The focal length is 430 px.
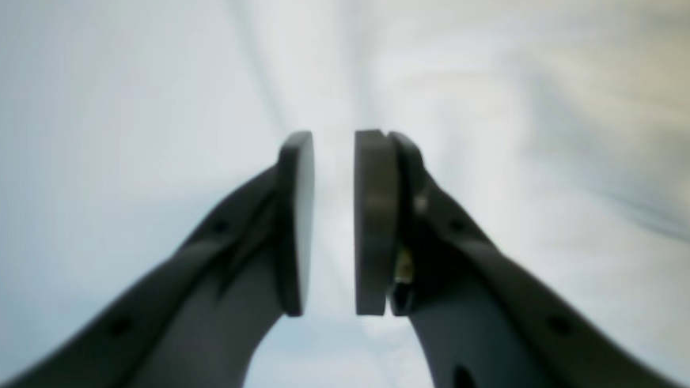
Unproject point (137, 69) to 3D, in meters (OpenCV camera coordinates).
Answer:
(-0.118, -0.071, 0.243)

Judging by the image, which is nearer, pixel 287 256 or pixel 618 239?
pixel 287 256

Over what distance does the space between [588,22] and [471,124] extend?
0.173 feet

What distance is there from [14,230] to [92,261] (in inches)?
3.75

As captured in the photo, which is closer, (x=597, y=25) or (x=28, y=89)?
(x=597, y=25)

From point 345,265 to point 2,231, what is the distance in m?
0.34

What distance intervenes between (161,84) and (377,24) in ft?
0.43

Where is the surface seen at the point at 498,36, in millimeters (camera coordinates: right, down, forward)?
(56, -58, 157)

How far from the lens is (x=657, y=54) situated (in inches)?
5.47

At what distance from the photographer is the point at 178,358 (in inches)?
2.45

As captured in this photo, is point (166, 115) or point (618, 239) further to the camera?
point (166, 115)

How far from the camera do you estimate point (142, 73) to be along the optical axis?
0.794 ft

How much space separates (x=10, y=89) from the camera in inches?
11.98

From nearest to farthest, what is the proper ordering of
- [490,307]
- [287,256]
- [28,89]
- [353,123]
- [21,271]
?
[490,307]
[287,256]
[353,123]
[28,89]
[21,271]

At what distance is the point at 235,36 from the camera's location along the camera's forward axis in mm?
206

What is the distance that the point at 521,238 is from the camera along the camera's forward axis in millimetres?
183

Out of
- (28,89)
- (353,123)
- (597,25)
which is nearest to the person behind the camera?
(597,25)

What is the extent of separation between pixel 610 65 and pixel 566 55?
0.01 m

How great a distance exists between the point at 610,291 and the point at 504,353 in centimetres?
14.2

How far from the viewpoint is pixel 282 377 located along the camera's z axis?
0.962ft

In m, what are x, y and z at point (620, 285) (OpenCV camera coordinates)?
(0.111, 0.037, 0.174)

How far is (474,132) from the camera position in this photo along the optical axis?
174mm

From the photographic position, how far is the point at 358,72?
186mm
